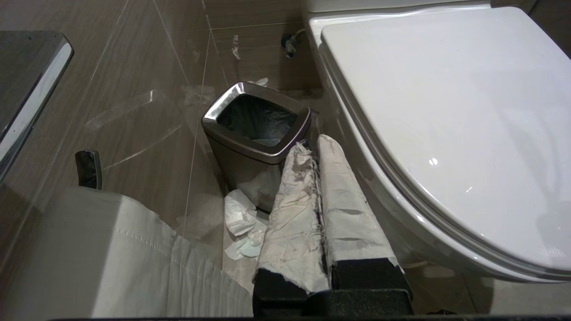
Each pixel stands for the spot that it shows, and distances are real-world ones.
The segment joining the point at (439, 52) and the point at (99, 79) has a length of 50.9 centimeters.
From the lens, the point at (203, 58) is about 78.0 centimeters away.
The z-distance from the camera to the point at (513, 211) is 34.0 centimeters.
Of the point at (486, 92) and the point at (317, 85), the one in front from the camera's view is the point at (486, 92).
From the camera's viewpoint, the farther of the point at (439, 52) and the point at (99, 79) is the point at (439, 52).
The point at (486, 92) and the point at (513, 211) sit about 19.7 centimeters from each other.
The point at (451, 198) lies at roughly 35.2 centimeters from the camera.
